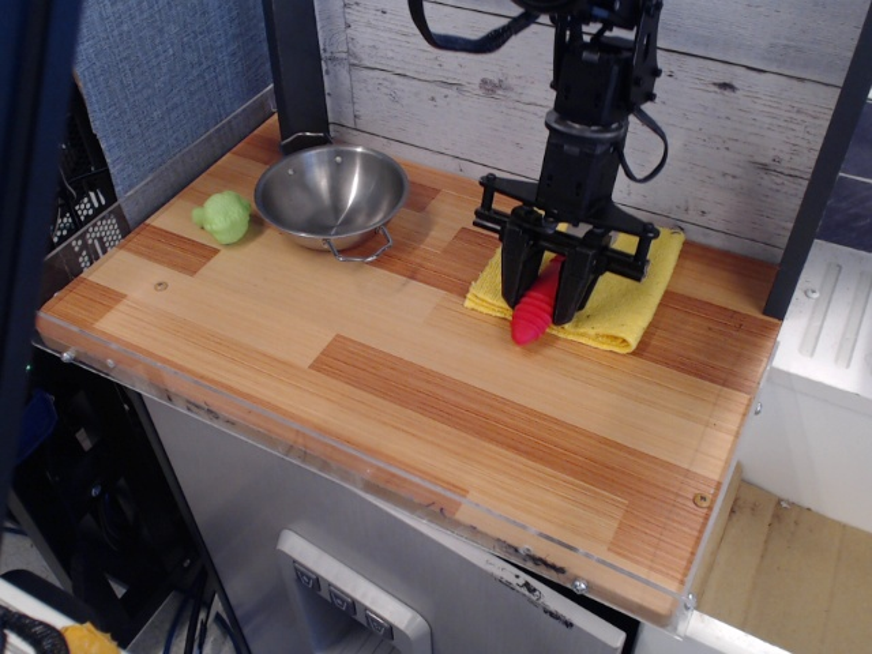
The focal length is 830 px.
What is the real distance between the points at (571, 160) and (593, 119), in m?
0.024
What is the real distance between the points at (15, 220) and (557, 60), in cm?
31.3
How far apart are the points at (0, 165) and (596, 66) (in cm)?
30.6
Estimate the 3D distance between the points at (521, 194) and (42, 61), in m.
0.321
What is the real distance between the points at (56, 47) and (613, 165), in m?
0.341
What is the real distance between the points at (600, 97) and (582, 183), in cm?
4.4
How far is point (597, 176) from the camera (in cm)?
42.3
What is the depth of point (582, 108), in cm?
40.5
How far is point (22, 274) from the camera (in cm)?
15.6
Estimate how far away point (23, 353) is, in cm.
16.3
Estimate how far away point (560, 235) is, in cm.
44.8
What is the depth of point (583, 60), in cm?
39.5
